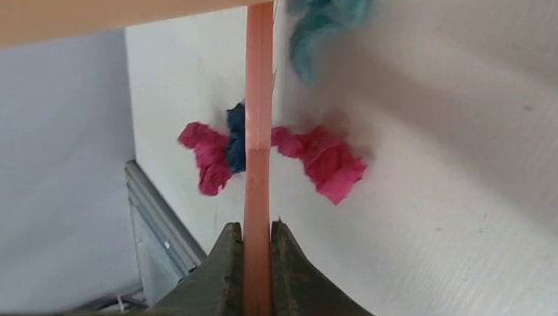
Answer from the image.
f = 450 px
I need to know: is the spot at pixel <202, 218> nearer the camera than the spot at pixel <406, 50> is?
=> no
In this picture, how far from the camera is the spot at pixel <405, 104>?
=> 21.8 cm
If I'm looking through this camera, how far away is the spot at pixel <452, 69>?
=> 19.4 cm
Can you tell me whether the spot at pixel <542, 204> or the spot at pixel <276, 5> is closer to the camera?
=> the spot at pixel <542, 204>
The spot at pixel <276, 5> to the spot at pixel <542, 204>, how far?
=> 17.9 cm
Is the spot at pixel <518, 254> out past 10 cm from the camera?
=> yes
Next, the distance between the spot at pixel <406, 50> and the spot at pixel <452, 69>.
=> 2.5 cm
